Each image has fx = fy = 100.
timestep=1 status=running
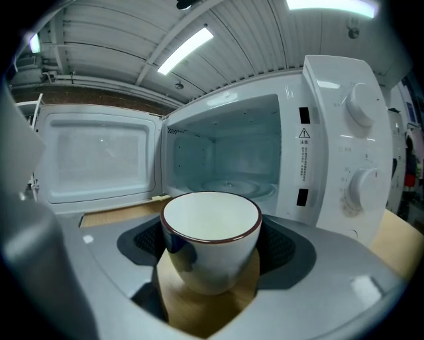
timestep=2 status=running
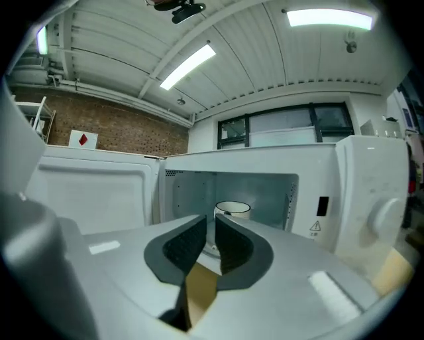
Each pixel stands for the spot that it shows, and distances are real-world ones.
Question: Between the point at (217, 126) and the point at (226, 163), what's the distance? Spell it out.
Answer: Three hundred fifteen centimetres

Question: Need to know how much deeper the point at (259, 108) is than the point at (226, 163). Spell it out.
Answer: Two hundred centimetres

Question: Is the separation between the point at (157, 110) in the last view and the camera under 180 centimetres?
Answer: No

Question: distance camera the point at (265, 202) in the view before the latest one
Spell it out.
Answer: Sixteen centimetres

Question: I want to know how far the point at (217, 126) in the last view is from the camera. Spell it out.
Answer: Three hundred one centimetres

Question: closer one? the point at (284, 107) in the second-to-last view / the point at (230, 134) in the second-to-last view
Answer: The point at (284, 107) in the second-to-last view

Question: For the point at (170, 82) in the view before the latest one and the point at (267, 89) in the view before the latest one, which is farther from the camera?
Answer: The point at (170, 82) in the view before the latest one

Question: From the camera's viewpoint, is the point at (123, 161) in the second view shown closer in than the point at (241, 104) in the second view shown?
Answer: Yes

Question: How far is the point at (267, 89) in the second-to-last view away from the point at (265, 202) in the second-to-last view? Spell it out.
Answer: Eighteen centimetres

